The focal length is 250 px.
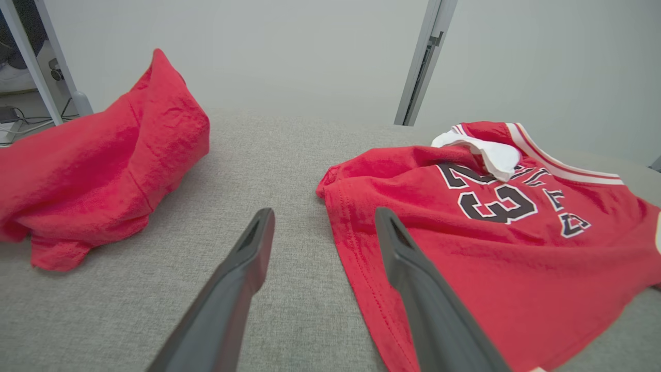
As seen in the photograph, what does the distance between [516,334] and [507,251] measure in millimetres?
62

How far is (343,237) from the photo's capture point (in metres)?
0.204

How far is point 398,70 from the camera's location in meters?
0.700

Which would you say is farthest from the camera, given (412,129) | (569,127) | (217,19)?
(569,127)

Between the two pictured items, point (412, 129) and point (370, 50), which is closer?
point (412, 129)

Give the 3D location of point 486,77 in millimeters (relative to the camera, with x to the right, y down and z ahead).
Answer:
(450, -347, 709)

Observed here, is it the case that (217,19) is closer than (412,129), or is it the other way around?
(412,129)

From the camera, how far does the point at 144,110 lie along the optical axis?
17.0cm

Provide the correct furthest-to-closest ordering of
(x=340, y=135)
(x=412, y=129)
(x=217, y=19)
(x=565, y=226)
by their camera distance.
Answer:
(x=217, y=19), (x=412, y=129), (x=340, y=135), (x=565, y=226)

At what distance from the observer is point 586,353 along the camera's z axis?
16.2cm

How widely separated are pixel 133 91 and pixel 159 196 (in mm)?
91

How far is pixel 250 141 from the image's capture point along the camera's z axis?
32.0 cm

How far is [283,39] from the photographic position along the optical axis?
2.128 feet

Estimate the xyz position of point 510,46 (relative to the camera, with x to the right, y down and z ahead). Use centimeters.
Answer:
(49.1, -41.2, 65.9)

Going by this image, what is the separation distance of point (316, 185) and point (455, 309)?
207mm

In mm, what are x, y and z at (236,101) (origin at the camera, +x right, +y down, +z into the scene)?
(-278, -288, 743)

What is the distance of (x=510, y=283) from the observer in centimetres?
18.1

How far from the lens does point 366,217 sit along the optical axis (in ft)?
0.647

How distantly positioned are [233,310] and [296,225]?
0.149 m

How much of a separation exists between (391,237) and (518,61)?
87.4 centimetres

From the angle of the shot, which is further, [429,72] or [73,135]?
[429,72]

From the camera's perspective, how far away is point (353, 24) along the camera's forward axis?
631mm

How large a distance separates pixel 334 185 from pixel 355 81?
0.613 meters
